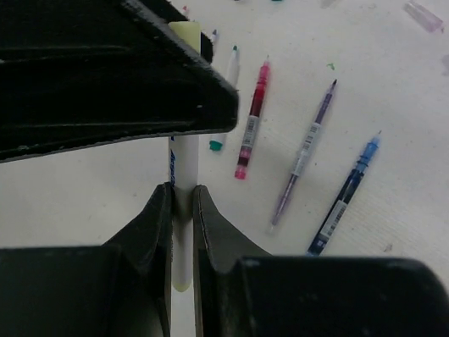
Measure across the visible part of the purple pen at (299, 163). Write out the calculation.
Actual size: about 14.2 cm
Endpoints: (270, 229), (337, 82)
Size in pixels = sqrt((337 - 270)^2 + (229 - 82)^2) = 162 px
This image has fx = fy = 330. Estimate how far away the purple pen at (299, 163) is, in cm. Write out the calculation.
Depth = focal length * actual size / size in pixels = 330 * 14.2 / 162 = 28.9 cm
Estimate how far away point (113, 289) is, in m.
0.036
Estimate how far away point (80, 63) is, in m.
0.084
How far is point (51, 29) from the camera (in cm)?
8.0
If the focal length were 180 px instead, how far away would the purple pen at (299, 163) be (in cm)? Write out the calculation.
Depth = focal length * actual size / size in pixels = 180 * 14.2 / 162 = 15.8 cm
